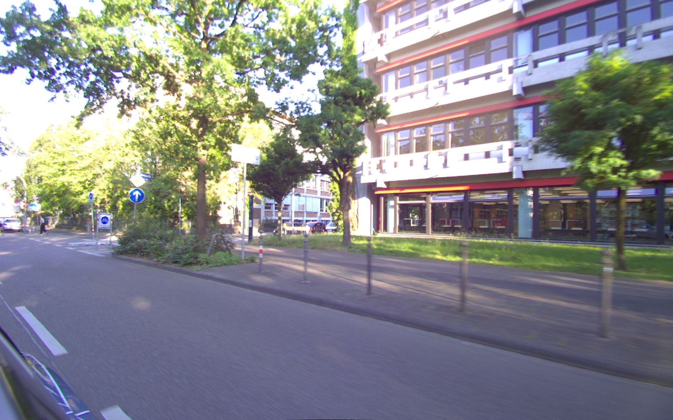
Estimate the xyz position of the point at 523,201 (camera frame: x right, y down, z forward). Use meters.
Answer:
(10.38, -0.40, 18.85)

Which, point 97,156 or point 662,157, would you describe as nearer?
point 662,157

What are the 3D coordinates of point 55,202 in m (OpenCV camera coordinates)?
(-27.95, -0.67, 35.48)

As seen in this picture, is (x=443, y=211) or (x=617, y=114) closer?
(x=617, y=114)

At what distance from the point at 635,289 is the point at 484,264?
393cm

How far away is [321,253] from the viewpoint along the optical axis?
13811 mm

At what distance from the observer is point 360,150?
13111 mm

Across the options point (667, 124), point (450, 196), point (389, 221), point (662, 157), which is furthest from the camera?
point (450, 196)

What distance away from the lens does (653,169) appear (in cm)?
871

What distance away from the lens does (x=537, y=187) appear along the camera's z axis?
18084mm

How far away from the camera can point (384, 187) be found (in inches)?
924

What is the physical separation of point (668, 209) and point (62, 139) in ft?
155

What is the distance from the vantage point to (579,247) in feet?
46.6

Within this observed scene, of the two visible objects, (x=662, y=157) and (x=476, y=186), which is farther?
(x=476, y=186)

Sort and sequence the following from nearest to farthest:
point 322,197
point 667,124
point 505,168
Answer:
point 667,124, point 505,168, point 322,197

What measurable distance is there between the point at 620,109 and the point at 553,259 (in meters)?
4.79

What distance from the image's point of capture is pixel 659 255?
1124 centimetres

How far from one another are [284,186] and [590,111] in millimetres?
12949

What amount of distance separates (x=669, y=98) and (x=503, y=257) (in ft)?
18.7

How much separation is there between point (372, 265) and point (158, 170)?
87.7 ft

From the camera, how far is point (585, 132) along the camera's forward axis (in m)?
8.63

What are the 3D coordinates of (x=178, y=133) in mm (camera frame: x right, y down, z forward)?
(-6139, -2961, 14091)

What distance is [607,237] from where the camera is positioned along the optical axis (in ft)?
53.3
